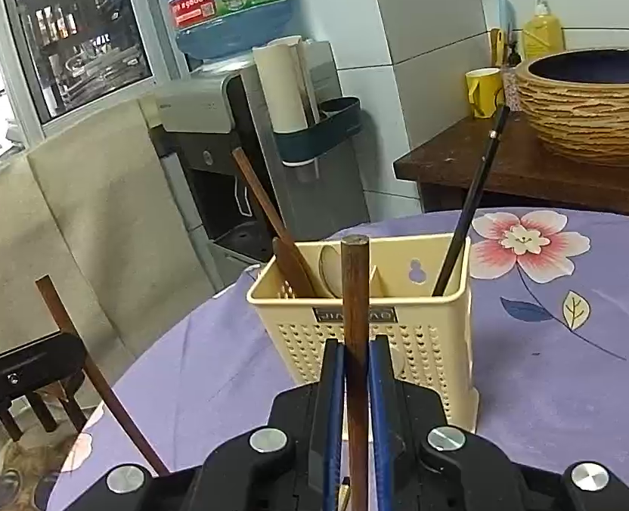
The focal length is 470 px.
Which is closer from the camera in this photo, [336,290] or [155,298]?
[336,290]

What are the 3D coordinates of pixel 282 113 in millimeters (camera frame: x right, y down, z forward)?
(-62, -260, 824)

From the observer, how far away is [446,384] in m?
0.297

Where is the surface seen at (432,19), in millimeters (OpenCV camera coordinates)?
(252, -518, 902)

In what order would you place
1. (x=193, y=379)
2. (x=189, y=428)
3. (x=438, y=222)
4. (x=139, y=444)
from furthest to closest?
(x=438, y=222), (x=193, y=379), (x=189, y=428), (x=139, y=444)

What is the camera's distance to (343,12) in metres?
0.867

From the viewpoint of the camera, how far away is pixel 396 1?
2.695 ft

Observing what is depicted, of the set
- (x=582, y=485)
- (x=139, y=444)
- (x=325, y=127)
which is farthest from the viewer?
(x=325, y=127)

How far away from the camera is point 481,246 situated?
548 mm

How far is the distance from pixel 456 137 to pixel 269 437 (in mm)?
947

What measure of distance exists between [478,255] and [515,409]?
233 mm

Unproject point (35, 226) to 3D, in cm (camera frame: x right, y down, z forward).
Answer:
(-64.2, -5.7, 92.4)

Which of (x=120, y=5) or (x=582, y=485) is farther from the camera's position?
(x=120, y=5)

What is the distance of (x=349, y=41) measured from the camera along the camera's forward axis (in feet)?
2.946

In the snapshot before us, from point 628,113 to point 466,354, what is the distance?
51.2 cm

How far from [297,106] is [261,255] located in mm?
378

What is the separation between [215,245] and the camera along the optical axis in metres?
1.181

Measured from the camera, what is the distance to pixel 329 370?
0.105m

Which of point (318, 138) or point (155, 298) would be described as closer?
point (318, 138)

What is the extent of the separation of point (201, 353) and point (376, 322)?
30.8 cm

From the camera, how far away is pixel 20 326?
0.940 m

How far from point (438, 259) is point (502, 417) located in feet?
0.481

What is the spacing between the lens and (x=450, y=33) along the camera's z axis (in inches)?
37.45
